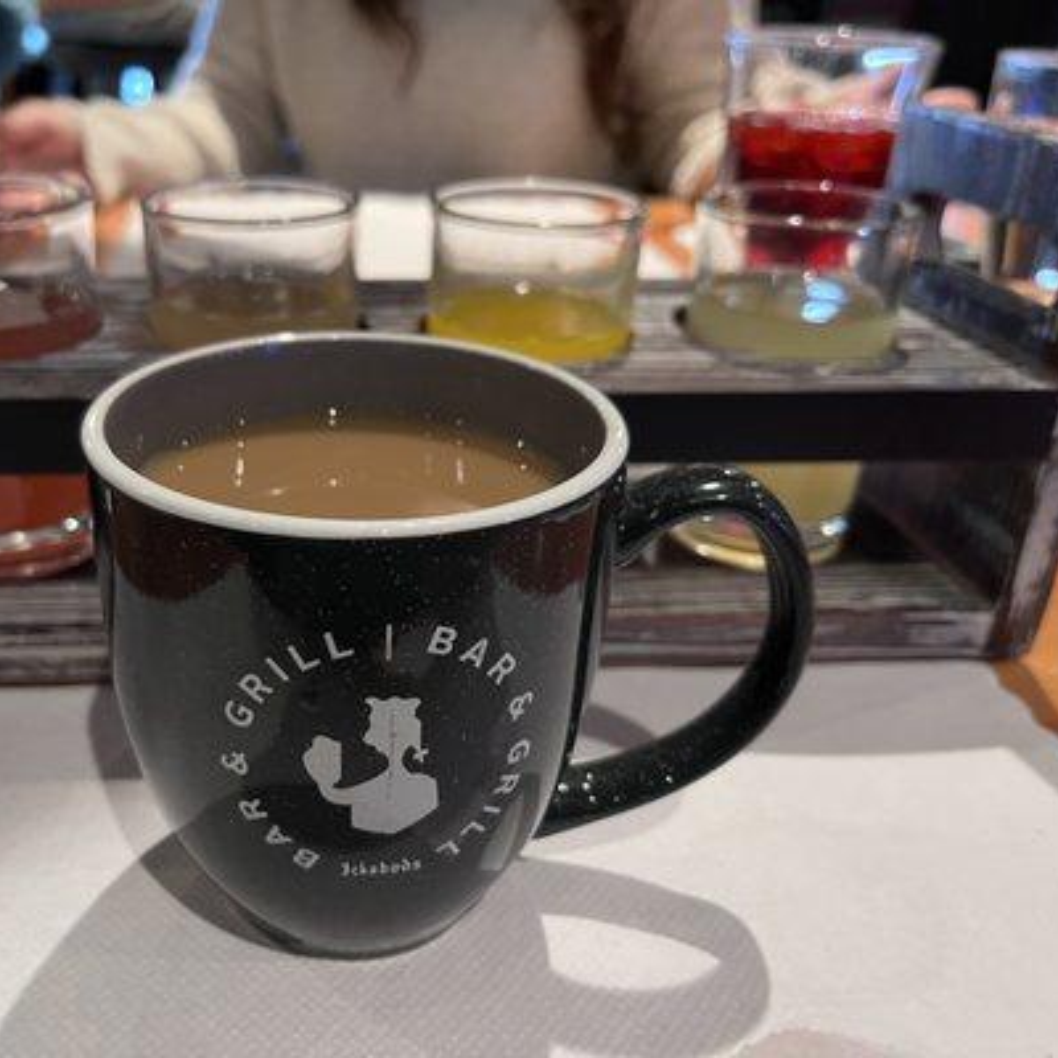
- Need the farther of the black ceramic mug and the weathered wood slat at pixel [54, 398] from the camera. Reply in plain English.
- I think the weathered wood slat.
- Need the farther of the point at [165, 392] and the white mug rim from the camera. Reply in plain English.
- I think the point at [165, 392].
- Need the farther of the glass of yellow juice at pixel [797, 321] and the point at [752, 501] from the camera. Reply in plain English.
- I think the glass of yellow juice at pixel [797, 321].
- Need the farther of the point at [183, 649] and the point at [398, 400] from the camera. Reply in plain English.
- I think the point at [398, 400].
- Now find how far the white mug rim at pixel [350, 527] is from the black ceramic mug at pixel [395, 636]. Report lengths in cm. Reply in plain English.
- My estimate is 2.1 cm.
